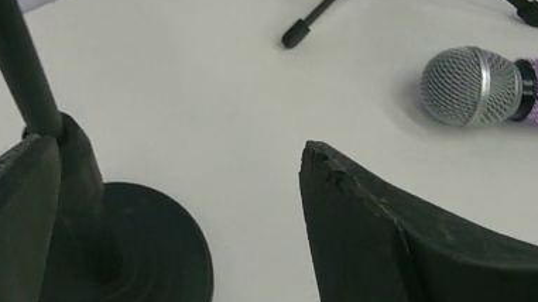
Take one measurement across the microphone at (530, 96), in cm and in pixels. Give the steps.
True size ≈ 3.8 cm
Endpoints: (530, 123), (531, 59)
Size in the image = √((531 − 530)² + (123 − 59)²) = 64 px
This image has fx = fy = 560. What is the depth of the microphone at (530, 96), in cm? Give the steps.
Depth = focal length × true size / size in the image = 560 × 3.8 / 64 = 33.2 cm
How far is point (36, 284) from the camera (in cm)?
12.4
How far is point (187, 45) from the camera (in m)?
0.405
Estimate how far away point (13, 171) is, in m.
0.114
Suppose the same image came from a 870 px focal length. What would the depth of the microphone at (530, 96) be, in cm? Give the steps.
Depth = focal length × true size / size in the image = 870 × 3.8 / 64 = 51.7 cm
